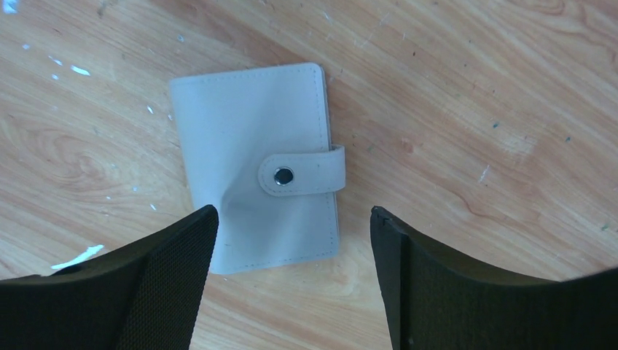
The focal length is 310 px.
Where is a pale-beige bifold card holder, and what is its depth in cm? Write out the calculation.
Position in the image: (264, 164)
Edges: (249, 70), (281, 265)
Size in pixels = sqrt((281 - 249)**2 + (265 - 70)**2) = 198 px
Physical size ~ 10.3 cm
Depth = focal length * physical size / size in pixels = 310 * 10.3 / 198 = 16.1 cm
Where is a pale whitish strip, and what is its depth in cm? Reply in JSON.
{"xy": [76, 69], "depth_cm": 15.8}
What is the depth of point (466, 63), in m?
0.168
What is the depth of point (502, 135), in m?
0.179
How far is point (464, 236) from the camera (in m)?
0.193
